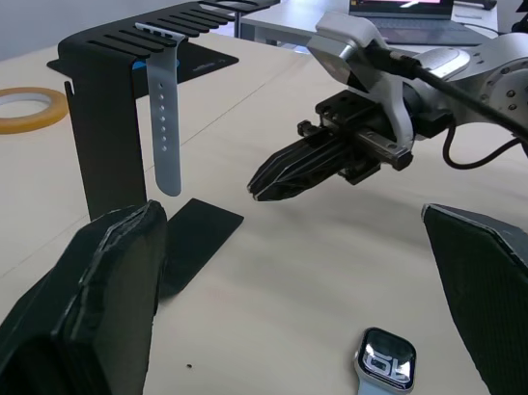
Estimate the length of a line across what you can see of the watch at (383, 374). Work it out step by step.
True size: about 3.1 cm
Opposite edges: (358, 373), (413, 377)
Apparent size = sqrt((413 - 358)^2 + (377 - 373)^2) = 55 px
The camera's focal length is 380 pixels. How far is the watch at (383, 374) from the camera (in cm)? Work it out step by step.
Depth = focal length * true size / apparent size = 380 * 3.1 / 55 = 21.4 cm
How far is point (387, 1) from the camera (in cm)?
111.0
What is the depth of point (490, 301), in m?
0.073
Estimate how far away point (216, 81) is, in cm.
58.4
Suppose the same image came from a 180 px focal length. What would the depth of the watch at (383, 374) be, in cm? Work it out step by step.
Depth = focal length * true size / apparent size = 180 * 3.1 / 55 = 10.1 cm
